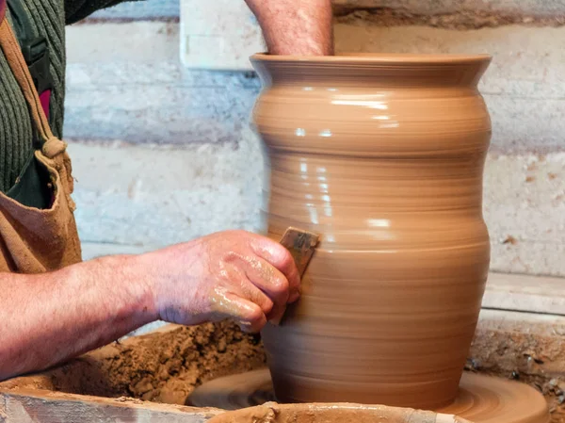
(1) Depth reading at the pot rim? Give it in m. Return JSON.
Solution: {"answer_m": 1.23}
(2) camera to the clay pot at (376, 221) distance pls
Give it in m. Return JSON.
Solution: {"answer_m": 1.24}
(3) What depth does the camera see the spot at pixel (16, 146) at? Give it in m. Return JSON.
Solution: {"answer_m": 1.35}
(4) Need depth of the spot at pixel (116, 304) from the camera. Give it in m. Return JSON.
Solution: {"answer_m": 1.23}
(5) Looking at this photo, what's the depth of the spot at pixel (294, 284)? Give it in m. Return JSON.
Solution: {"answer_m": 1.25}
(6) What depth does the camera see the spot at pixel (305, 276) at? Give it in m. Return JSON.
Solution: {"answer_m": 1.26}
